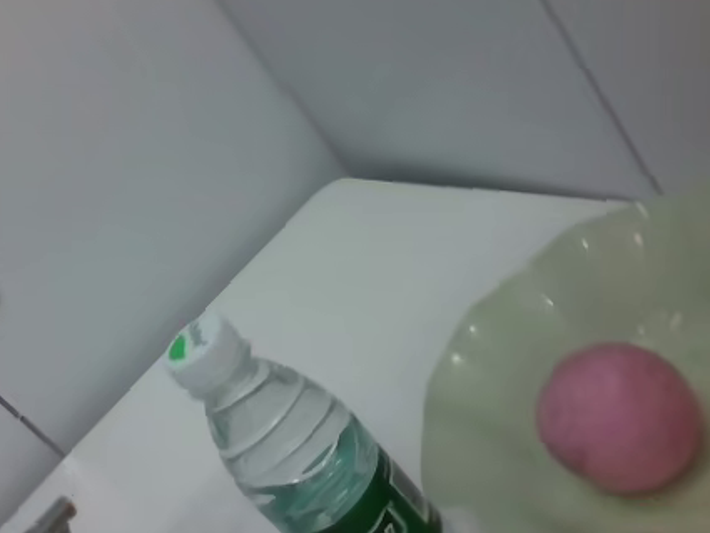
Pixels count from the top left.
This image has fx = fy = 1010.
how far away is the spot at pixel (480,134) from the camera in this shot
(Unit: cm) 70.2 centimeters
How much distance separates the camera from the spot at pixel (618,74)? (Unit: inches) 21.1 inches
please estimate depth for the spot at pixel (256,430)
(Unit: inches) 16.7 inches
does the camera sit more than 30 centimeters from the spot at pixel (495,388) yes
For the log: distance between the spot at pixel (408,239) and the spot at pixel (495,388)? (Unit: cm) 26.0 centimeters
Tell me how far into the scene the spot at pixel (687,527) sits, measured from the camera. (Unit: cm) 42.8 centimeters
